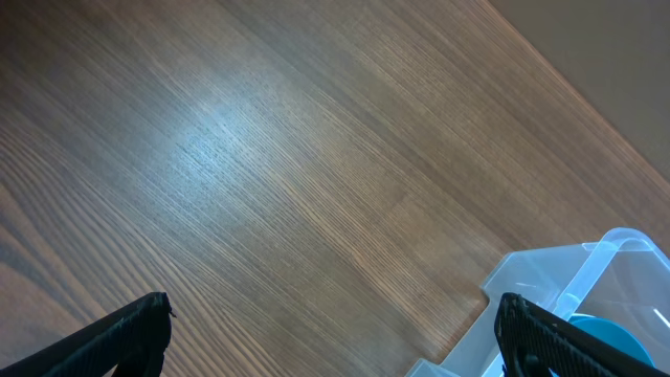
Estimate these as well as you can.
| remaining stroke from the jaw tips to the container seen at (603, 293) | 18.9 cm |
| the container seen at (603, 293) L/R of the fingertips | right |
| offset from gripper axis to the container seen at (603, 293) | right 27.1 cm, then down 17.2 cm |
